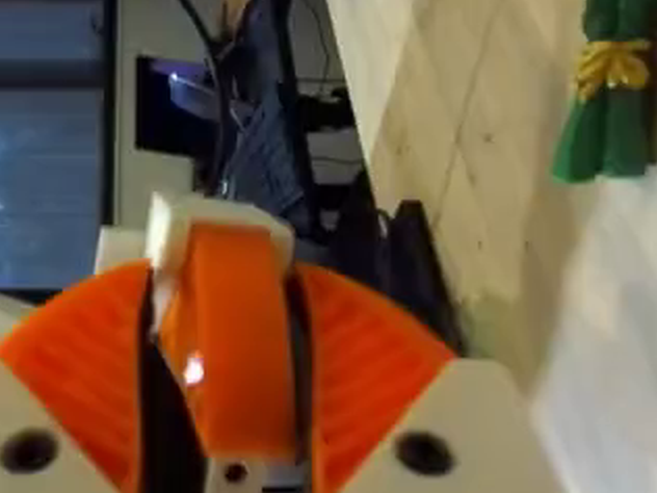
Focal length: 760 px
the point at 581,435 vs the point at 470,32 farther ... The point at 470,32.
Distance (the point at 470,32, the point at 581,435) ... 0.218m.
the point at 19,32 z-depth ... 3.457m.
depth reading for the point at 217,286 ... 0.151m.
